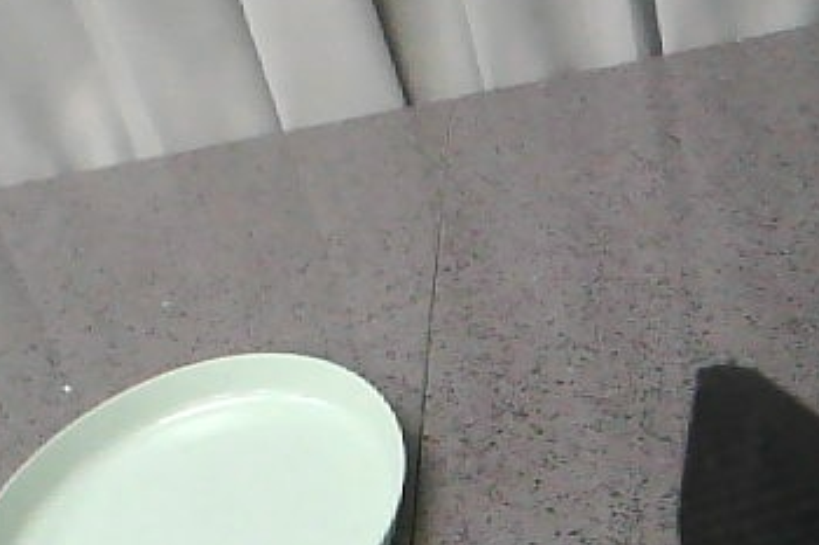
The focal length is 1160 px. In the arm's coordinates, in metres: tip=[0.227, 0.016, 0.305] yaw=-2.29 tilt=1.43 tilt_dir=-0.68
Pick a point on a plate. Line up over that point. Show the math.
Plate: pixel (181, 541)
Spot straight below the gripper: below the picture
Gap right in the picture ≈ -0.139 m
Gap up in the picture ≈ 0.244 m
Picture right, in the arm's axes = (cos(yaw), sin(yaw)) = (cos(-2.29), sin(-2.29)) = (-0.659, -0.752)
Picture up, in the arm's axes = (-sin(yaw), cos(yaw)) = (0.752, -0.659)
Move = gap right * picture right + gap up * picture up = -0.139 * (-0.659, -0.752) + 0.244 * (0.752, -0.659) = (0.275, -0.056) m
New position = tip + move = (0.227, 0.016) + (0.275, -0.056) = (0.502, -0.040) m
Length of the move = sqrt(0.275^2 + (-0.056)^2) = 0.281 m
Lined up to begin with (within 0.02 m)? 0.281 >= 0.02, so no
